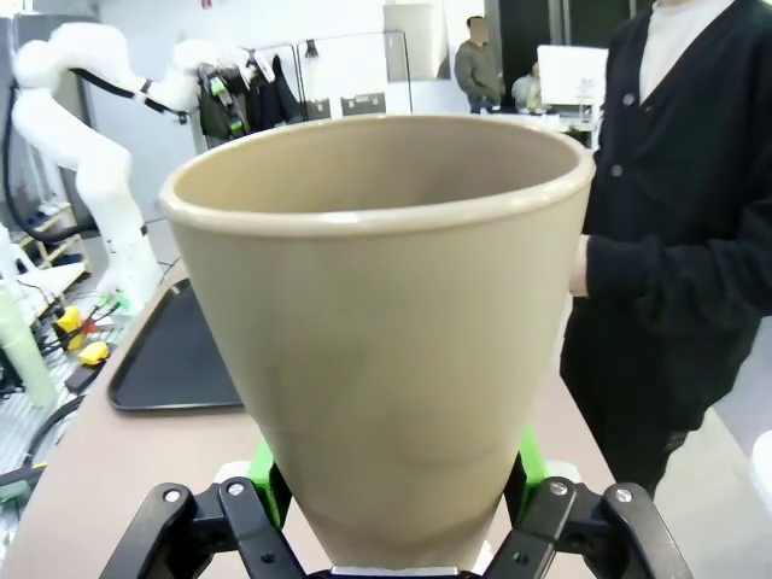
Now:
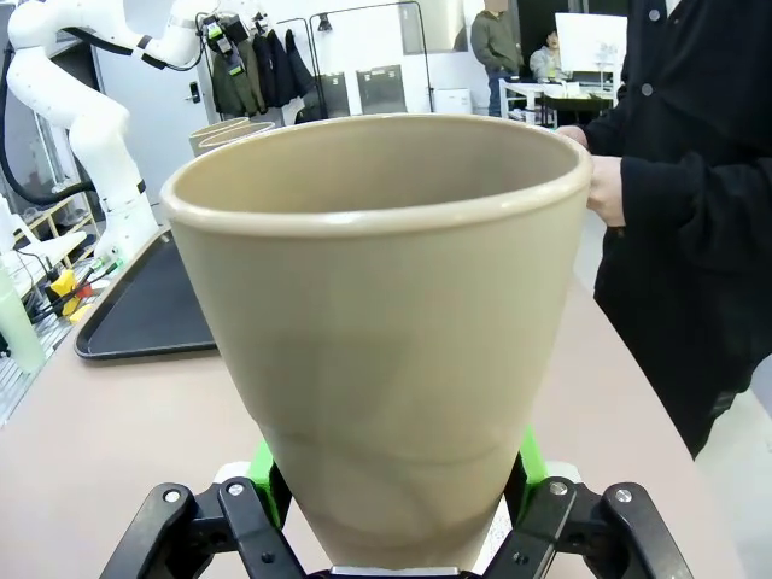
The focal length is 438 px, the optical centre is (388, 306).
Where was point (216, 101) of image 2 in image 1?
[203, 124]
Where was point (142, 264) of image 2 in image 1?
[158, 315]
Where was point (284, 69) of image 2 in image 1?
[270, 96]
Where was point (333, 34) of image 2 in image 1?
[319, 60]
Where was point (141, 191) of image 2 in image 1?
[144, 234]
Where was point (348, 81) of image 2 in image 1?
[332, 108]
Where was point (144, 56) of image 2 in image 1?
[146, 100]
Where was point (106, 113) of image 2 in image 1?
[110, 156]
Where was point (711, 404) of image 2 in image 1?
[664, 443]
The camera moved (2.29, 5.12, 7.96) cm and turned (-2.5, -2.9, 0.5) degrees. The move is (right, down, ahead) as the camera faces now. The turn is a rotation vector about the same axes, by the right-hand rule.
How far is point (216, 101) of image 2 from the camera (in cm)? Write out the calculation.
Match in image 1: (203, 124)
Lens distortion: too large to triangulate
Depth ≈ 357.8 cm
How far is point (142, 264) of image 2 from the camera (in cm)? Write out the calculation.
Match in image 1: (158, 315)
Lens distortion: too large to triangulate
Depth ≈ 56.6 cm
